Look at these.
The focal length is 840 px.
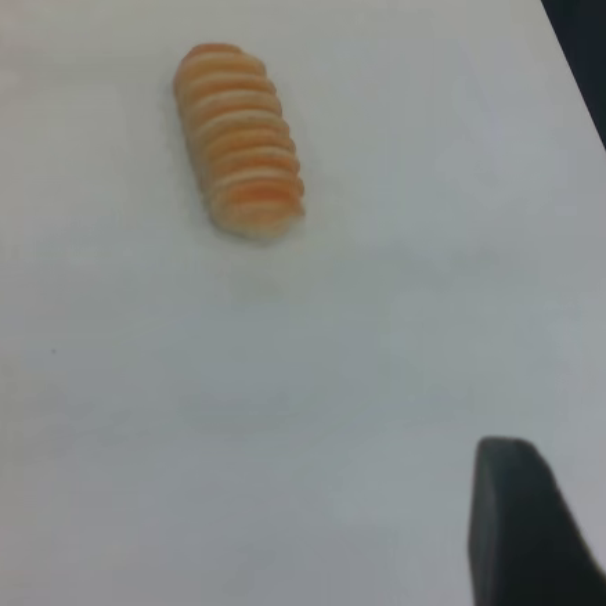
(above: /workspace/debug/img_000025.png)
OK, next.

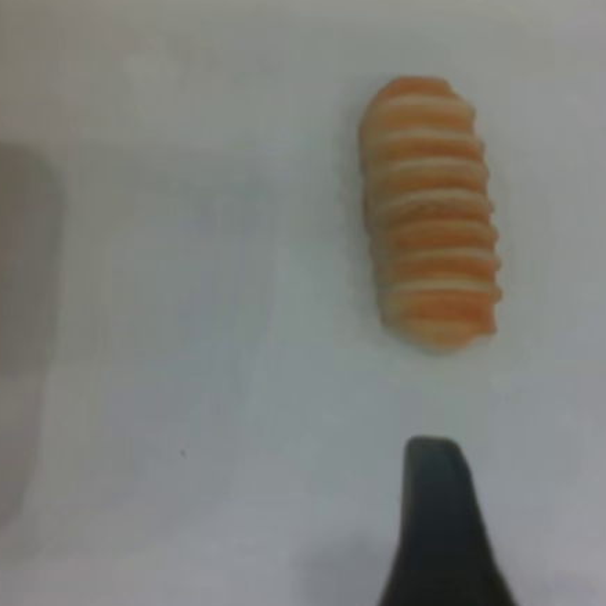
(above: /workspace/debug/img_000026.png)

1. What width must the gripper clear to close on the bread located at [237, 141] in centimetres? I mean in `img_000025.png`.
Probably around 6.4 centimetres.
